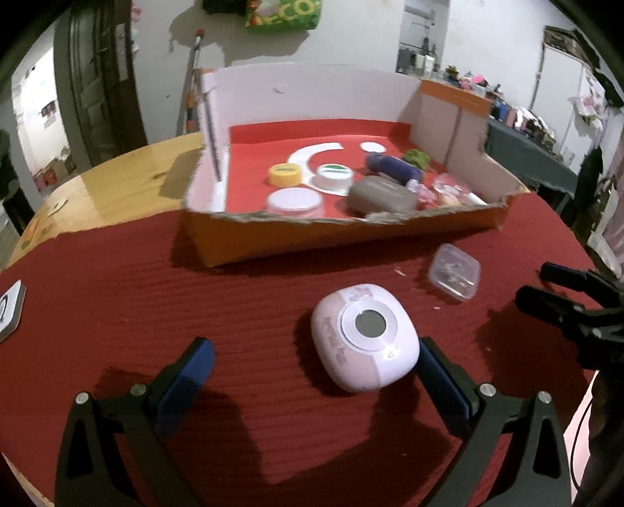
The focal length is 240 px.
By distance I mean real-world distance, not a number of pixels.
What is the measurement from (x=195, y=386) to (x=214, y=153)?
19.3cm

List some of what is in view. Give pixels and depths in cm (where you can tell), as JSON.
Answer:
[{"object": "cardboard tray", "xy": [351, 238]}, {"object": "pale pink rounded case", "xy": [364, 337], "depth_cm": 9.4}, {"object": "small clear plastic box", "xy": [454, 272]}]

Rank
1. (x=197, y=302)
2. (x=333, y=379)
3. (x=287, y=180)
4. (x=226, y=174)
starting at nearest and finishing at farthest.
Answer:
1. (x=333, y=379)
2. (x=197, y=302)
3. (x=287, y=180)
4. (x=226, y=174)

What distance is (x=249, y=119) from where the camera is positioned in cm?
24.1

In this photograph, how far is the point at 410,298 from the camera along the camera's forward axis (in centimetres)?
13.5

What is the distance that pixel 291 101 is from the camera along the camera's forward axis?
238 millimetres

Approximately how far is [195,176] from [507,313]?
0.228 meters

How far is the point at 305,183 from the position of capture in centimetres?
20.3

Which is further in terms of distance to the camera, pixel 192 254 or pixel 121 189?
pixel 121 189

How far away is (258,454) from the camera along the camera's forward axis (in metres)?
0.080

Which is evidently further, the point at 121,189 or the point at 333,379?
the point at 121,189

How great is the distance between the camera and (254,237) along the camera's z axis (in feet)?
0.394

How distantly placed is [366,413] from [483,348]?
3.29 inches

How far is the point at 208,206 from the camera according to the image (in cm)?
15.0

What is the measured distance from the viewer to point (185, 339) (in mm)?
112

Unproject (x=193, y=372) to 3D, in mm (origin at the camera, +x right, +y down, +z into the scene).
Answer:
(-50, 43, 85)

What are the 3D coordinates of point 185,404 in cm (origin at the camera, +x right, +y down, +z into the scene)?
(-5.0, 5.3, 7.4)

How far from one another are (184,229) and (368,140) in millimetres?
258
